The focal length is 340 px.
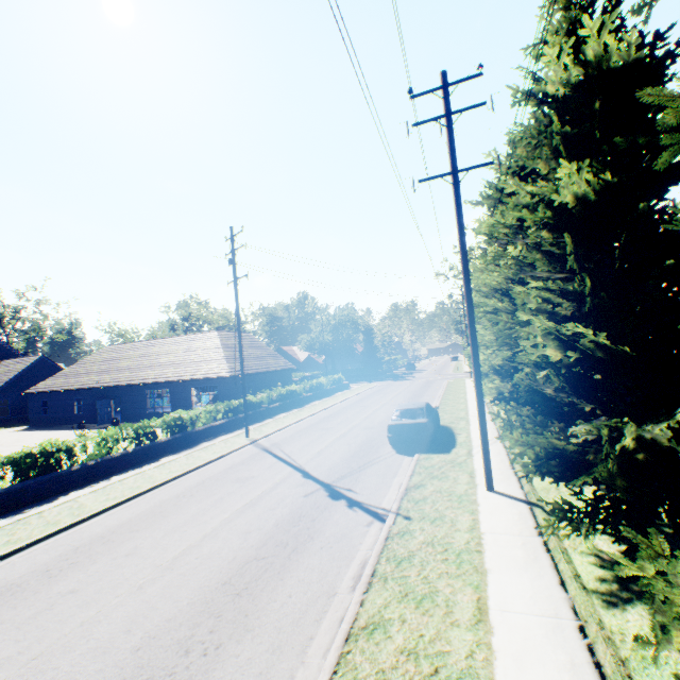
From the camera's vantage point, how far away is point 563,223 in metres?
6.39

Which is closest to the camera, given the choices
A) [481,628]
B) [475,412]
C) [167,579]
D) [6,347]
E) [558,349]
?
[481,628]

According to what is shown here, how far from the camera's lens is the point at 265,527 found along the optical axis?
855cm

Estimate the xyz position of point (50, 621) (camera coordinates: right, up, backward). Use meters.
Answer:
(-5.01, -4.87, -5.89)

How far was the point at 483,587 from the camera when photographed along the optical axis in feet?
18.4

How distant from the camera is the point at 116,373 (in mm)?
32469

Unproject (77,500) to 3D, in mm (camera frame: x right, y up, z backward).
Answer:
(-8828, -5404, -11414)

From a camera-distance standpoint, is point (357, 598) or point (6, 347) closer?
point (357, 598)

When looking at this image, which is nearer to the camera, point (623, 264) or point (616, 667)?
point (616, 667)

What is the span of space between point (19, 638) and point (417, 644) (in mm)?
6391

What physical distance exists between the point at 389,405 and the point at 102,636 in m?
22.6

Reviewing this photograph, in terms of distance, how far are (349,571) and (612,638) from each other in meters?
4.03

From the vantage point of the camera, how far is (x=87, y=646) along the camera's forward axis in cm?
525

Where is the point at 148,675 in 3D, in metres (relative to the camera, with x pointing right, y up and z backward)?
(-2.62, -4.59, -4.65)

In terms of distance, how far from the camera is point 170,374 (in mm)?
29344

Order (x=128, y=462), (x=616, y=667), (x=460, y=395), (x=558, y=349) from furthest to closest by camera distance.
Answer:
(x=460, y=395) > (x=128, y=462) > (x=558, y=349) > (x=616, y=667)

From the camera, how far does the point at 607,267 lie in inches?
245

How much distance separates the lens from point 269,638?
5105mm

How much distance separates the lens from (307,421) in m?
23.0

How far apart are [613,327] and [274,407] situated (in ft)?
77.9

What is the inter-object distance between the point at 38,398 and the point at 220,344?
822 inches

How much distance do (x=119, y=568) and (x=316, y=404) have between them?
23378 mm

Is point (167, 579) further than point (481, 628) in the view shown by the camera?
Yes
